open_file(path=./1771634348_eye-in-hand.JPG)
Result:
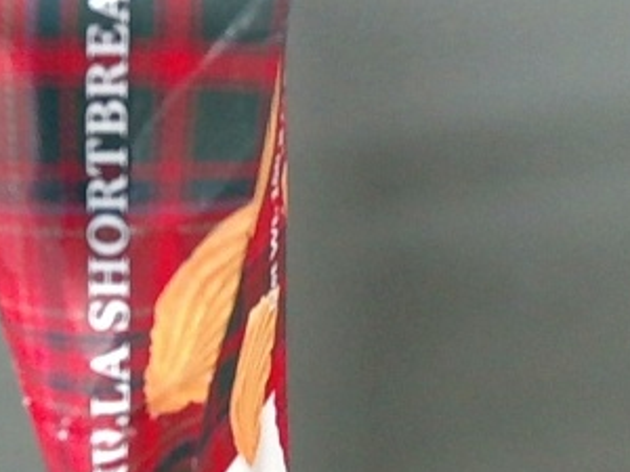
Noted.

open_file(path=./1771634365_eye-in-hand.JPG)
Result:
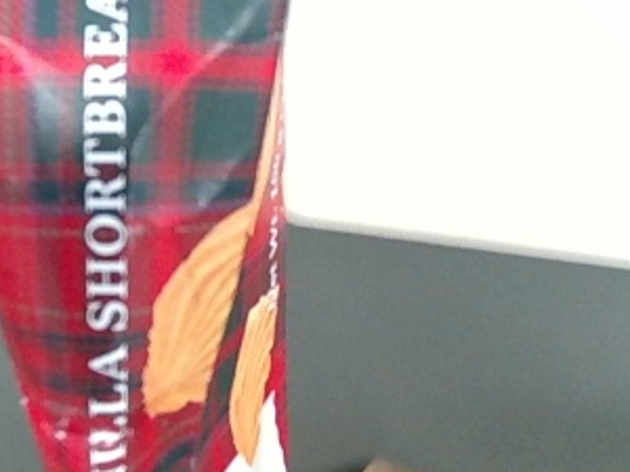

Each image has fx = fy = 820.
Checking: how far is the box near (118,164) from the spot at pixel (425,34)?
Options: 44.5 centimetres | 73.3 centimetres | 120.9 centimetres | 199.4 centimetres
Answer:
44.5 centimetres
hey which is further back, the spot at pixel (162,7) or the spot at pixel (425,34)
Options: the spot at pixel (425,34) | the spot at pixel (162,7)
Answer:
the spot at pixel (425,34)
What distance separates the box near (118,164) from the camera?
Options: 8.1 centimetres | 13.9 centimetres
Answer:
8.1 centimetres
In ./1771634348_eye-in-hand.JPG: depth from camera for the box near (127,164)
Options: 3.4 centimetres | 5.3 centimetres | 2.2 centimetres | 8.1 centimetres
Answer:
8.1 centimetres
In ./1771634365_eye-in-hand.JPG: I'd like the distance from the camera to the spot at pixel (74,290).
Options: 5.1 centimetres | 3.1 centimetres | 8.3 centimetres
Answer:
8.3 centimetres
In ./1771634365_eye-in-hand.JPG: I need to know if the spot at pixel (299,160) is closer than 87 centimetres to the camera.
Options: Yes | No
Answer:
Yes
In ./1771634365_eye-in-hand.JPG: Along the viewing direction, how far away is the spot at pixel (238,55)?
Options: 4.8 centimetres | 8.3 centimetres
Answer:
8.3 centimetres
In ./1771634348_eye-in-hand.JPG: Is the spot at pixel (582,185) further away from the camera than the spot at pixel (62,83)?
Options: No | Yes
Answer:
Yes
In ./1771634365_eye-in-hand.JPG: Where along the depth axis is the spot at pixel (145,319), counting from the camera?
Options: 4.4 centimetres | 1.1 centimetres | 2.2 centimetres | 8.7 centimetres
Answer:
8.7 centimetres
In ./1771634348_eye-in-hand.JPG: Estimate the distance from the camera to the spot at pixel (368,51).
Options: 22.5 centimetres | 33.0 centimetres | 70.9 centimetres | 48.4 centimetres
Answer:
33.0 centimetres
